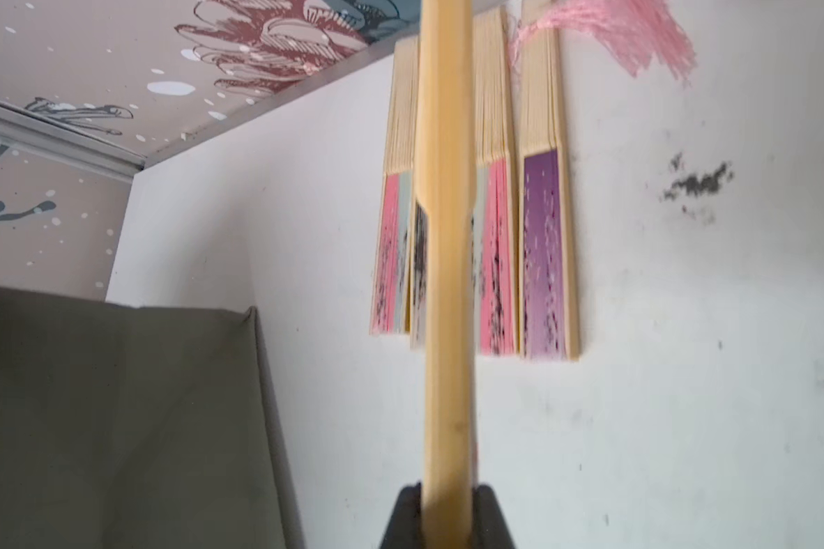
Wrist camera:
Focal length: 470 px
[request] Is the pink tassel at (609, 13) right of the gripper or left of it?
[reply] right
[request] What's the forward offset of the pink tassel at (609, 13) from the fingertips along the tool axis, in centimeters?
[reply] 21.0
